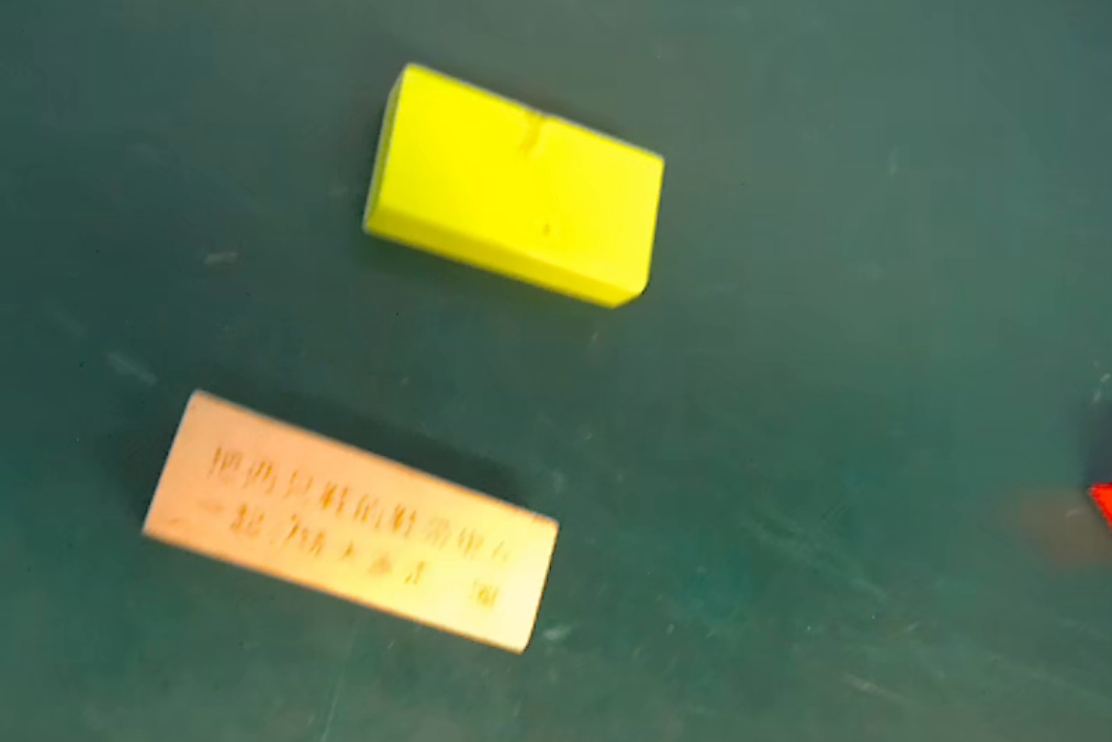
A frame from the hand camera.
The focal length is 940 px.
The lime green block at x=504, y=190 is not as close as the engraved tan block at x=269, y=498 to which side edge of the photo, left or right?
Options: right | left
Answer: left
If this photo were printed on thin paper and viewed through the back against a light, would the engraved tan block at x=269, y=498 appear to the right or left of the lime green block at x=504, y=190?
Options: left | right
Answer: right
